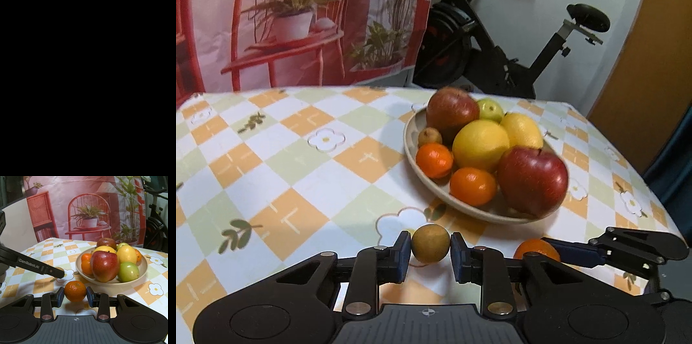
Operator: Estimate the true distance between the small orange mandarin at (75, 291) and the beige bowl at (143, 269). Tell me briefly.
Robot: Best guess: 18.6 centimetres.
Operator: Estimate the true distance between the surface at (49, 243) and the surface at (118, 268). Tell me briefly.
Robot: Best guess: 46.7 centimetres.
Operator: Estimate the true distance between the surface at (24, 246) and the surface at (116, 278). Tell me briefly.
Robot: Best guess: 126.6 centimetres.
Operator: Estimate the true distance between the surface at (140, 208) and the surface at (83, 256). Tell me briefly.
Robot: Best guess: 108.1 centimetres.
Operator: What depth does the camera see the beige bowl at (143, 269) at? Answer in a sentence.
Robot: The camera is 21.0 centimetres from the beige bowl at (143, 269).
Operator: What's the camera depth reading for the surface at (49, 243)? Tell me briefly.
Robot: Somewhere near 53.8 centimetres.
